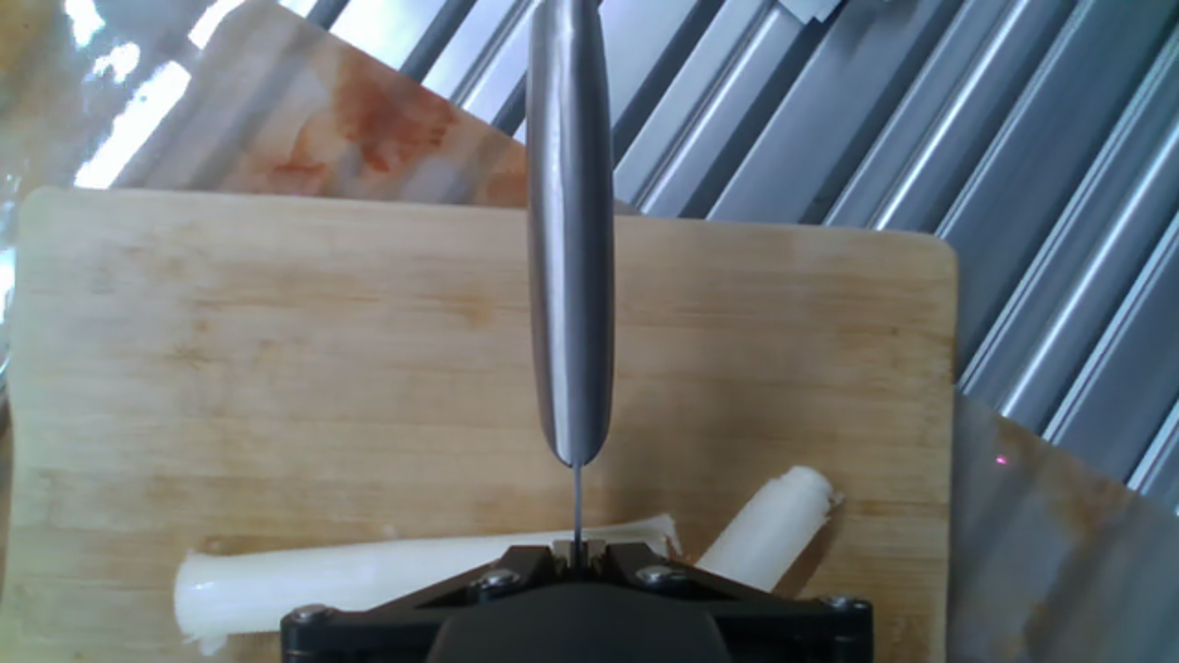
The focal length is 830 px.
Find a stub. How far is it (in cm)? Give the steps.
Pixel: (774, 525)
Endpoints: (745, 507), (804, 557)
Size in the image = sqrt((804 - 745)^2 + (557 - 507)^2) = 77 px
Actual size: about 2.6 cm
Distance = focal length * actual size / size in the image = 830 * 2.6 / 77 = 28.0 cm
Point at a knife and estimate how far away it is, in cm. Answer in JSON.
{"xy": [568, 240], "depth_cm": 15.5}
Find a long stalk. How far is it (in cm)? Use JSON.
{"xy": [369, 575], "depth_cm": 27.5}
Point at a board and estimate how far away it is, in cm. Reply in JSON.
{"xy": [277, 369], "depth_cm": 29.1}
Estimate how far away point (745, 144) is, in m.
0.323
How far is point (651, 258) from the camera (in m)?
0.299
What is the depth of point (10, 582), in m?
0.284
